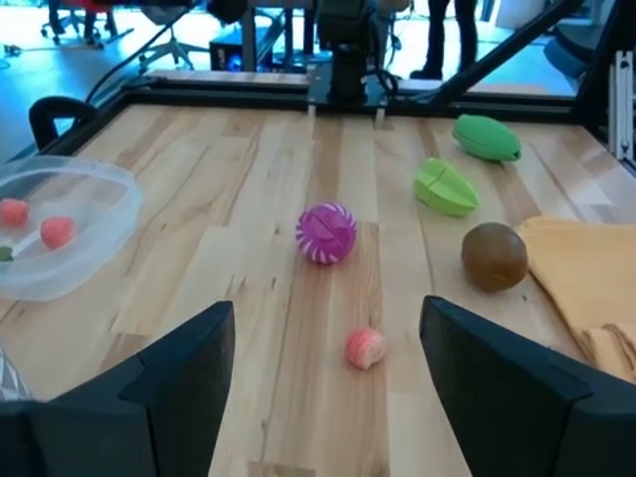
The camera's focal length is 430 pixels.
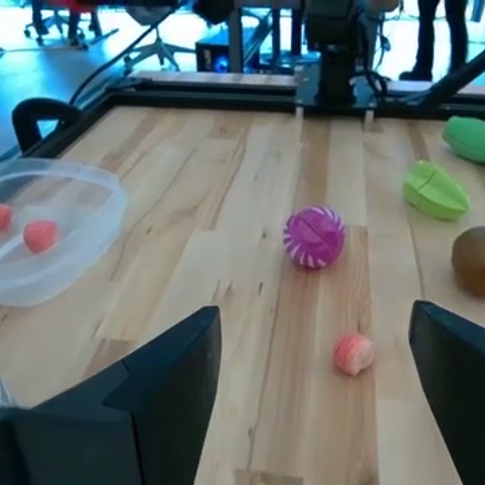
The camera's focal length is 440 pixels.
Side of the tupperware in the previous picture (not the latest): left.
